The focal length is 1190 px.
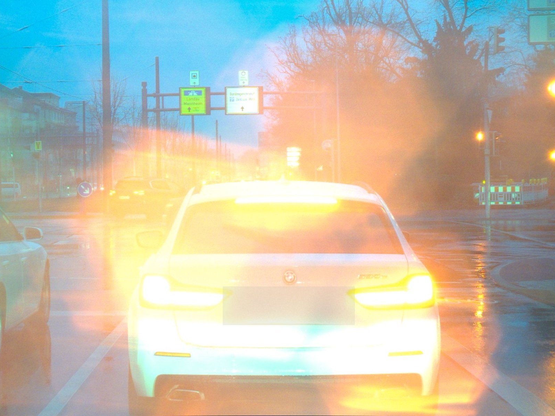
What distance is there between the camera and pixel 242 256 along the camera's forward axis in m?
6.24

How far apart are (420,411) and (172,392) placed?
129 cm

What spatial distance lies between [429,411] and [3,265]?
14.5 ft

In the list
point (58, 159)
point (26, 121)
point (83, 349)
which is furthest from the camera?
point (26, 121)

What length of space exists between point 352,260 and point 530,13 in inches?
571

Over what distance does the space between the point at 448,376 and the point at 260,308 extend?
3.40 ft

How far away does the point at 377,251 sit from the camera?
6.24 m

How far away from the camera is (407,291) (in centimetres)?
624

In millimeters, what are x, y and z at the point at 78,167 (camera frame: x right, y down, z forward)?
(-8060, -1636, 48018)

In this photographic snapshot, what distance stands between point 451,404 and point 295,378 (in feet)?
2.69

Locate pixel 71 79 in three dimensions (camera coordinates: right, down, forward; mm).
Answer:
(-8305, -5138, 47887)

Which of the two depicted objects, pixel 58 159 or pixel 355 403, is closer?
pixel 355 403

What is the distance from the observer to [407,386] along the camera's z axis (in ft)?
20.3

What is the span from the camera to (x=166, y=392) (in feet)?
20.3

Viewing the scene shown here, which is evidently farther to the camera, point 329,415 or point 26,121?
point 26,121

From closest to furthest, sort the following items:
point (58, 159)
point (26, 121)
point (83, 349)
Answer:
1. point (83, 349)
2. point (58, 159)
3. point (26, 121)

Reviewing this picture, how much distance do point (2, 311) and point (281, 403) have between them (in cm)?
351

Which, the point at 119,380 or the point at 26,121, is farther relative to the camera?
the point at 26,121

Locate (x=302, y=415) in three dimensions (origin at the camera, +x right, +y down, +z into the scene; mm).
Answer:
(132, 1071, 6169)

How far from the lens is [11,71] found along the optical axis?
51590 mm

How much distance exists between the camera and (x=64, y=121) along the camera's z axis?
171ft

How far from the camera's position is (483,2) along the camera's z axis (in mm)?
19922

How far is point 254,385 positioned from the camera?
242 inches
